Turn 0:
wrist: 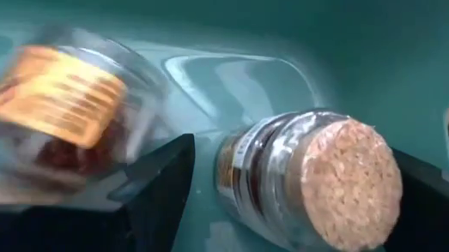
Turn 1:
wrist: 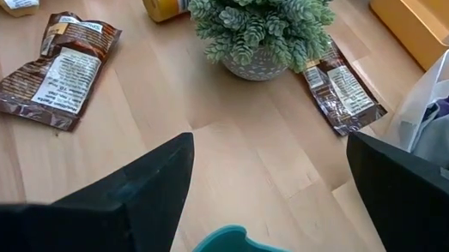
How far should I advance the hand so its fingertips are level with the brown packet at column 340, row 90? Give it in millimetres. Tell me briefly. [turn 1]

Around 229 millimeters to go.

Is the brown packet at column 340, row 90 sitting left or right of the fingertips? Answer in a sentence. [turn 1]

Pretty sure it's right.

